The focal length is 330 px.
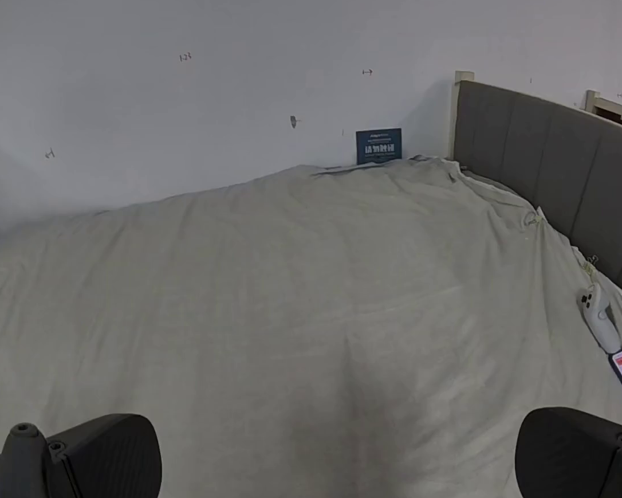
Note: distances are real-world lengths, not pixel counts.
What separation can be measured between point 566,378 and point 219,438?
19.54 inches

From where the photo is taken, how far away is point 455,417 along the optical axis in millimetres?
356

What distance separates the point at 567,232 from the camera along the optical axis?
0.571m

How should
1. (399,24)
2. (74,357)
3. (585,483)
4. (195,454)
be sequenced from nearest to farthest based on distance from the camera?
(585,483)
(195,454)
(74,357)
(399,24)

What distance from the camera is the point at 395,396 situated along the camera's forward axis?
0.397 metres

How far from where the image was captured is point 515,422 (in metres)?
0.326

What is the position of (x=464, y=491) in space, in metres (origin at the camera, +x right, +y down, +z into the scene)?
(0.167, 0.277, 0.274)

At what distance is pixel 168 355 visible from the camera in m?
0.489

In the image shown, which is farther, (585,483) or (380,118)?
(380,118)

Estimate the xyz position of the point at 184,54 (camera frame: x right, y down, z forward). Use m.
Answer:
(-0.431, -0.638, 0.912)

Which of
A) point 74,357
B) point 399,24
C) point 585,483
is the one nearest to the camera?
point 585,483

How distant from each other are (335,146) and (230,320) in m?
0.817

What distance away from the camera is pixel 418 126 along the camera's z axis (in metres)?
1.142

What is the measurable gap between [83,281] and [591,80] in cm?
215.6

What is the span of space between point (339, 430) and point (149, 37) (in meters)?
1.199

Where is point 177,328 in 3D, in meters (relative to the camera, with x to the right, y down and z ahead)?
(-0.239, 0.138, 0.539)

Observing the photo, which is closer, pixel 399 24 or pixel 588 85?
pixel 399 24

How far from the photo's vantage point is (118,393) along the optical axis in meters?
0.427

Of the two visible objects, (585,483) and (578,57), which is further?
(578,57)

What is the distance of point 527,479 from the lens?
6.5 cm

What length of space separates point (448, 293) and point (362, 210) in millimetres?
350

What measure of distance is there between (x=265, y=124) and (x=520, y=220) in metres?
0.860

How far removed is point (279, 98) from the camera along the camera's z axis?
3.409 ft
